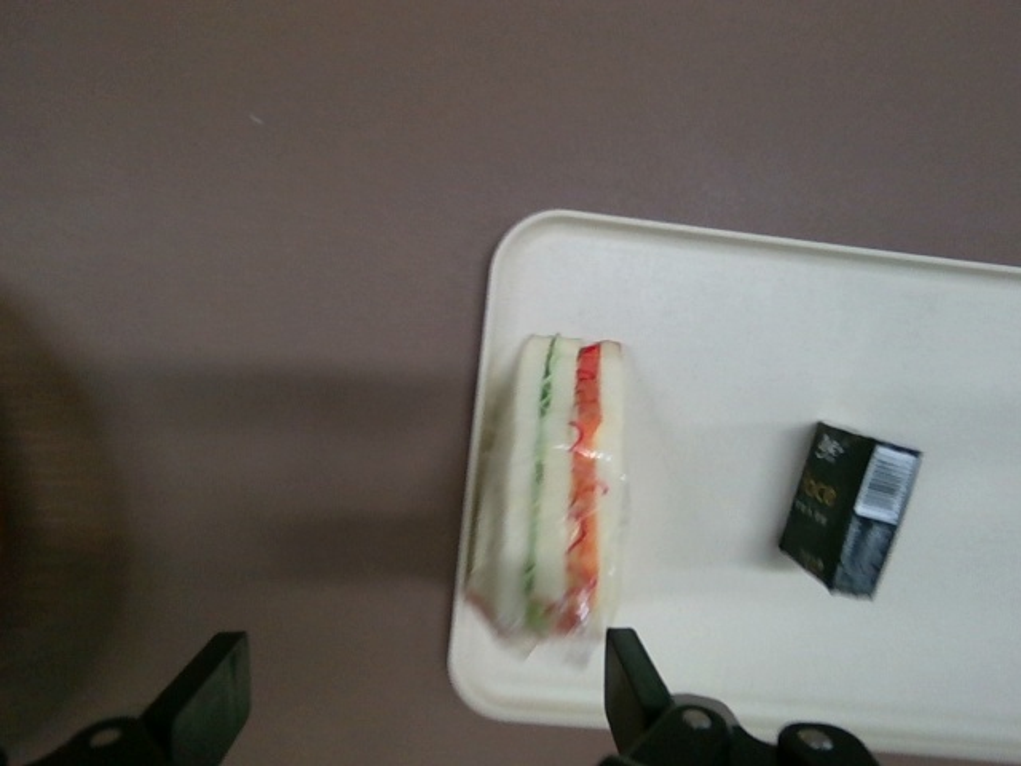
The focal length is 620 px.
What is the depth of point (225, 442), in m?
0.321
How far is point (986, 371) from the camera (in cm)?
33.1
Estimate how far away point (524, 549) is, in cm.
24.1
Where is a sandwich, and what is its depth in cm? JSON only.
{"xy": [549, 487], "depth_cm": 25.4}
